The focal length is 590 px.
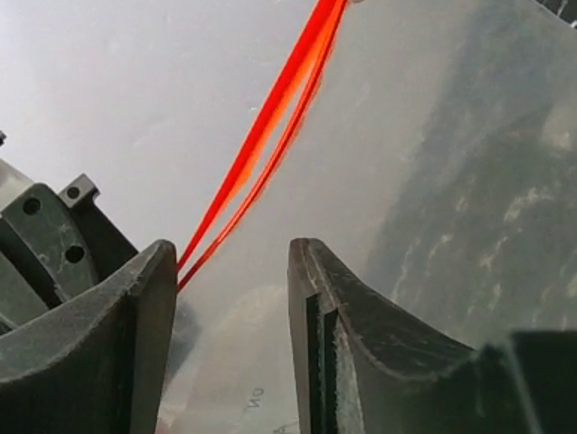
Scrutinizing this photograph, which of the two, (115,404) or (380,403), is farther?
(115,404)

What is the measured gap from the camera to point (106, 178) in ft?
2.43

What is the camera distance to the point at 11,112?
0.70 metres

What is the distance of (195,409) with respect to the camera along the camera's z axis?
7.82 inches

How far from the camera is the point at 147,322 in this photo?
0.12 m

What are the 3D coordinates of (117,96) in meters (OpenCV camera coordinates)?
(-0.210, -0.148, 0.707)

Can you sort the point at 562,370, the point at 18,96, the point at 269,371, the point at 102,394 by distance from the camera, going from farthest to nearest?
the point at 18,96 > the point at 269,371 > the point at 102,394 > the point at 562,370

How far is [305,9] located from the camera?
0.69 m

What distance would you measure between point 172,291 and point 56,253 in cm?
11.0

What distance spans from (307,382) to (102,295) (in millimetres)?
43

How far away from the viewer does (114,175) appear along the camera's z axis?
741 millimetres

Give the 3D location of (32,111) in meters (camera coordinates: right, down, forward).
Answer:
(-0.314, -0.129, 0.699)

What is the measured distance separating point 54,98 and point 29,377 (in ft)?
2.32

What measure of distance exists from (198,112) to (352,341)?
0.67 meters

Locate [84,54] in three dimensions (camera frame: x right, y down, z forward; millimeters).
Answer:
(-245, -194, 684)

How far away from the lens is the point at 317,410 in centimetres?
10.1

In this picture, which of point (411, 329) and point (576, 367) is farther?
point (411, 329)

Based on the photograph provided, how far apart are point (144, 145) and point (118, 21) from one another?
15.3 cm

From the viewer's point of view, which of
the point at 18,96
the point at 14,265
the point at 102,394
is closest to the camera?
the point at 102,394

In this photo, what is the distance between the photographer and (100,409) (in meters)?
0.08

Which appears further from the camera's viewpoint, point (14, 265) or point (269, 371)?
point (14, 265)

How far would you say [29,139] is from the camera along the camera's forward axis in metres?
0.71
